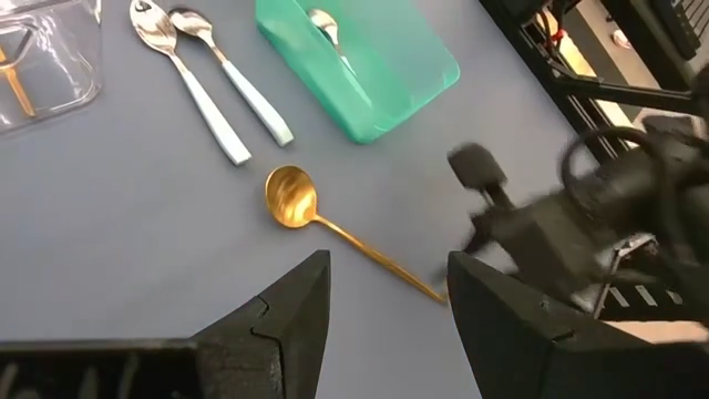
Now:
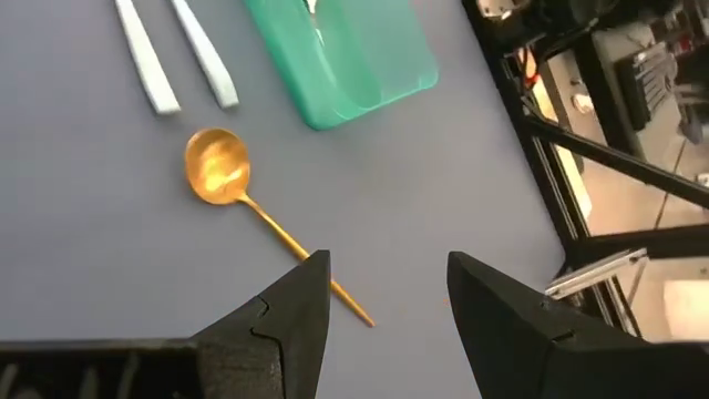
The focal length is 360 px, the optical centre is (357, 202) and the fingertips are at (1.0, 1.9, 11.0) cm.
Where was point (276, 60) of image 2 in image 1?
[315, 94]
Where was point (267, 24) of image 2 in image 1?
[301, 66]
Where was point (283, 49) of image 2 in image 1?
[317, 83]
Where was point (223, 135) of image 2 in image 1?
[290, 170]
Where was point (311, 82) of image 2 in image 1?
[349, 106]
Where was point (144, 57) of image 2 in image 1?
[215, 121]
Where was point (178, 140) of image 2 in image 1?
[255, 181]
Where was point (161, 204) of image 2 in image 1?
[252, 236]
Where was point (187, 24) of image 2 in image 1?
[241, 85]
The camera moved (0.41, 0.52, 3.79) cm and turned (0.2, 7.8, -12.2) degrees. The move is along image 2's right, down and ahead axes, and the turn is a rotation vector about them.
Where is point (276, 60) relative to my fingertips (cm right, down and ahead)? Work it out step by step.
Match in image 1: (315, 94)
Lens distortion: small
Corrected for the turn = (315, 94) rotated by (-0.2, -7.8, 12.2) degrees = (289, 81)
Parallax in y = 81 - 60 = 21 px
Pixels from centre = 81 - 202 = -121 px
Depth = (focal length · move down - pixels from centre · move ahead) / parallax = (360 · 0.52 - (-121) · 3.79) / 21 = (187.2 - (-458.59)) / 21 = 645.79 / 21 = 30.8 cm
Right of the camera ≈ -7.0 cm
Down from the camera ≈ -12.3 cm
Offset = (right, down, depth) - fingertips = (-7.0, -12.3, 30.8) - (1.0, 1.9, 11.0) = (-8.0, -14.2, 19.8) cm
Would the fingertips close on that exact spot? no
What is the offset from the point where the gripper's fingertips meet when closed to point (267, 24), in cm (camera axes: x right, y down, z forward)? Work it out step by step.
Match in image 1: (301, 66)
Lens distortion: small
Corrected for the turn = (301, 66) rotated by (-0.2, -7.8, 12.2) degrees = (281, 50)
Parallax in y = 50 - 24 = 26 px
Pixels from centre = 50 - 202 = -152 px
Depth = (focal length · move down - pixels from centre · move ahead) / parallax = (360 · 0.52 - (-152) · 3.79) / 26 = (187.2 - (-576.08)) / 26 = 763.28 / 26 = 29.4 cm
Right of the camera = (x - centre x) · depth / focal length = (267 - 357) · 29.4 / 360 = -7.3 cm
Down from the camera = (y - centre y) · depth / focal length = (24 - 202) · 29.4 / 360 = -14.5 cm
Offset = (right, down, depth) - fingertips = (-7.3, -14.5, 29.4) - (1.0, 1.9, 11.0) = (-8.3, -16.4, 18.4) cm
Would the fingertips close on that exact spot? no
